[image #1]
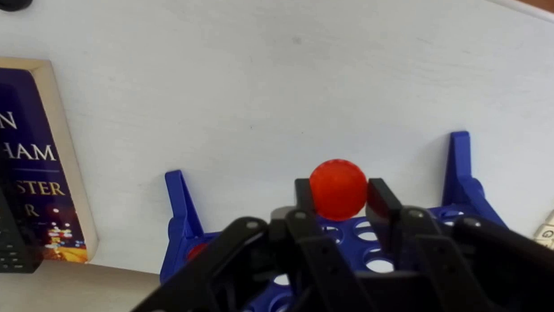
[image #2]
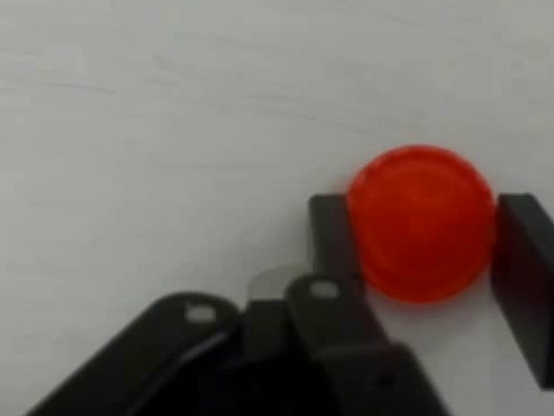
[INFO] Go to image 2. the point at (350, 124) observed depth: 17.5 centimetres
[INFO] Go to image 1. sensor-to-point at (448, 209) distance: 27.1 centimetres
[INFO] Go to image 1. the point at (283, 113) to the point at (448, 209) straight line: 16.0 centimetres
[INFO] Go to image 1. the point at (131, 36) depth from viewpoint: 24.9 centimetres
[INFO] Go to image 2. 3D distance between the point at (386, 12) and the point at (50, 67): 7.1 centimetres
